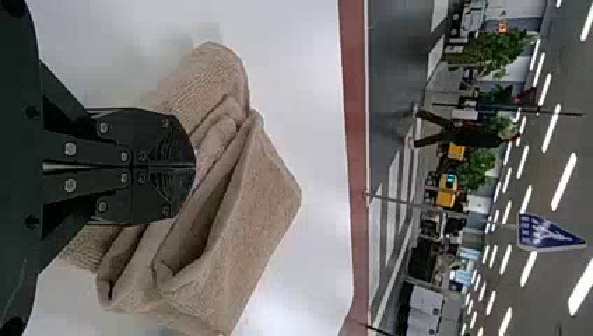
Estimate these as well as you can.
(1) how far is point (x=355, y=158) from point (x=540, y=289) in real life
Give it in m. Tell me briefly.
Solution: 5.47 metres or so.
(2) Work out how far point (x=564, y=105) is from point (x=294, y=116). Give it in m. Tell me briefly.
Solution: 8.67 metres
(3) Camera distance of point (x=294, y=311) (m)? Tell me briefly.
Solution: About 0.53 metres.
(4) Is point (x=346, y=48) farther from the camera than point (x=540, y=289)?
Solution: no
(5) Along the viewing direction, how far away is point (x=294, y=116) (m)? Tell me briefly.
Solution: Estimated at 0.41 metres.
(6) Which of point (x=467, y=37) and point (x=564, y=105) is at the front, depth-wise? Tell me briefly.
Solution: Pretty sure it's point (x=564, y=105).
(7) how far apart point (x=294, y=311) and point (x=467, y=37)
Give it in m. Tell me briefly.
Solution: I'd say 9.58 metres.
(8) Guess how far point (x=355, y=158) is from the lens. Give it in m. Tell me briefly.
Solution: Roughly 3.28 metres.
